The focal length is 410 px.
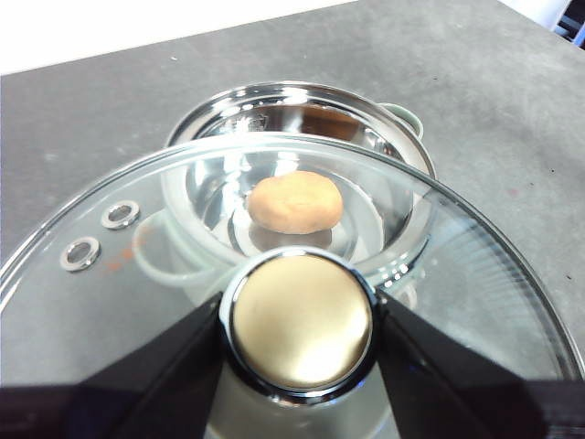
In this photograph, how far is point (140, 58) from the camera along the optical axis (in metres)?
0.660

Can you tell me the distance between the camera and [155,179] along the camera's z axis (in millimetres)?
205

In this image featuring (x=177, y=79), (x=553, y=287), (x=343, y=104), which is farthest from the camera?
(x=177, y=79)

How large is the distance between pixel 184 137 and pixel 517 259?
28.9 centimetres

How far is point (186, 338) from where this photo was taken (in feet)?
0.317

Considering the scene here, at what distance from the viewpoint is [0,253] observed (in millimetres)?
429

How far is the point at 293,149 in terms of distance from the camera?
228 mm

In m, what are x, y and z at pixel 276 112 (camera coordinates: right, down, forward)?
(-0.024, -0.112, 0.433)

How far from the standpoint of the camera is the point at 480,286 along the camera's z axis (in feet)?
0.668

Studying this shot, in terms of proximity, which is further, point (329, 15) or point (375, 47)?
point (329, 15)

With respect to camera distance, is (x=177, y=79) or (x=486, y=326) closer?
(x=486, y=326)

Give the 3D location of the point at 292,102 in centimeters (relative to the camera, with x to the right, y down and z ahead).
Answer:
(-0.7, -12.2, 43.0)

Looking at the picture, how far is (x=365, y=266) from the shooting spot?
245 millimetres

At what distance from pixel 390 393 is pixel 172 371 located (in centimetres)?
5.6

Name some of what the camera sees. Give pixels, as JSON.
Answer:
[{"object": "orange-brown potato", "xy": [294, 202]}]

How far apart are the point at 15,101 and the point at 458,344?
674 millimetres

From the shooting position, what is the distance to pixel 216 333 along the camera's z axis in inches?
4.30

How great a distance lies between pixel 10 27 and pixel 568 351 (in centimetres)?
72.5
